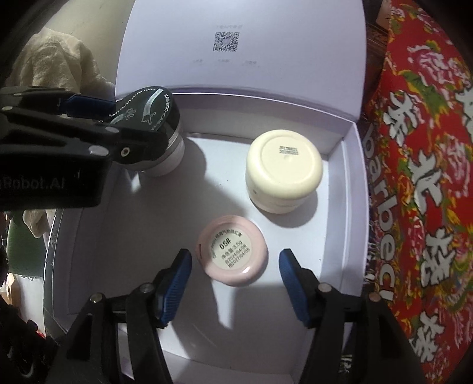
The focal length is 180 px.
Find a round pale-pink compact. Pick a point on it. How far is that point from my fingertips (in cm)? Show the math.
Where the fingertips would meet: at (236, 254), depth ≈ 12.9 cm
Round pale-pink compact: at (232, 250), depth ≈ 12.0 cm
Ahead = object depth - fingertip depth = 12.0 - 12.9 = -0.9 cm
Right of the fingertips ≈ -0.3 cm
Down from the fingertips ≈ -0.6 cm
Distance = sqrt(ahead^2 + right^2 + down^2) = sqrt((-0.9)^2 + (-0.3)^2 + (-0.6)^2) = 1.1 cm
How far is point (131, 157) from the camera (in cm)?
8.1
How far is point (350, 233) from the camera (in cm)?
10.4
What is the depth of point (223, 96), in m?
0.121
